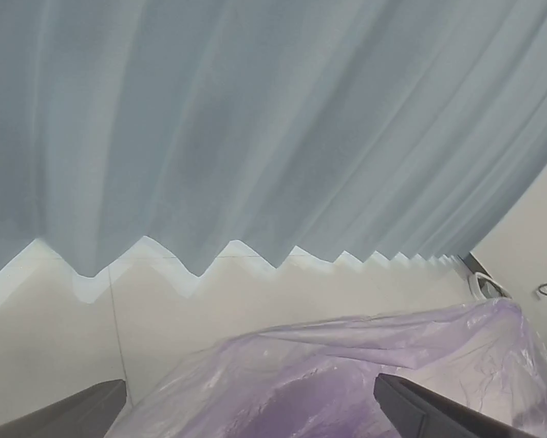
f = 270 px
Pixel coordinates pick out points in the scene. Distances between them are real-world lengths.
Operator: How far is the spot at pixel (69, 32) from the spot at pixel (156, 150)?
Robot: About 0.185 metres.
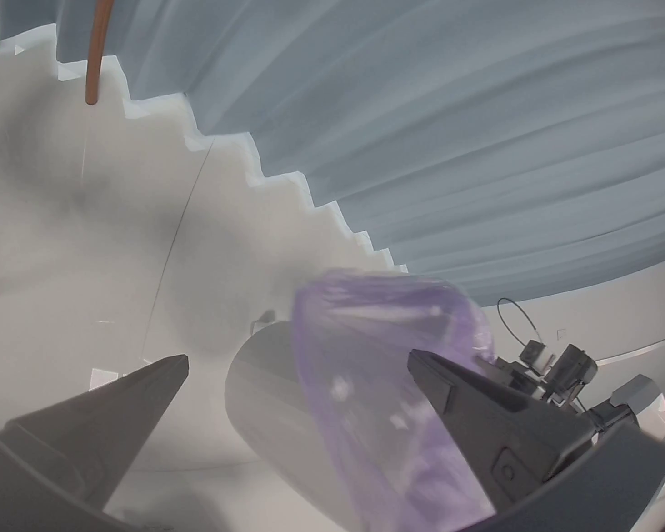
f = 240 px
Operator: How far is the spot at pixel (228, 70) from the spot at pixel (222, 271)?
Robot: About 0.420 metres.
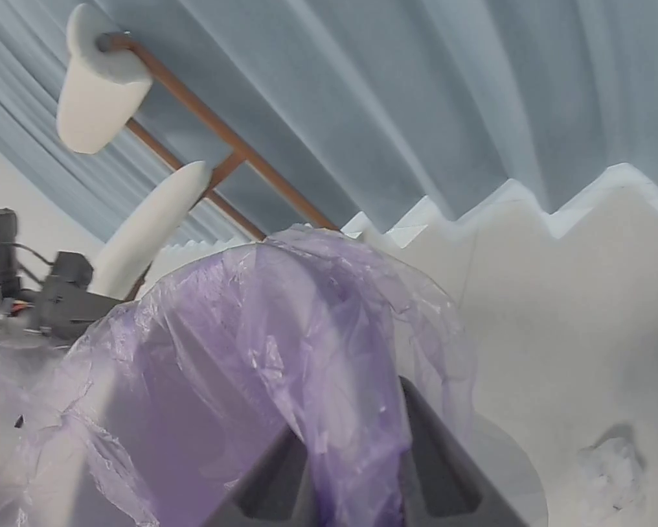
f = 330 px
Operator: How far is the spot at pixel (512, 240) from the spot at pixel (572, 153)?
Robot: About 0.194 metres.
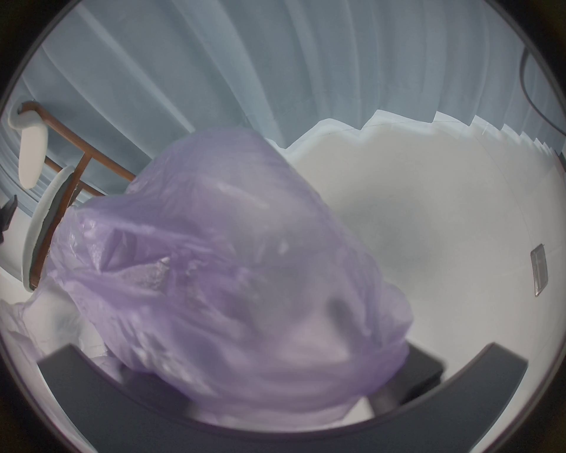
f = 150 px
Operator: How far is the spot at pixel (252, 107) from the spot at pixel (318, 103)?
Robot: About 0.176 metres.
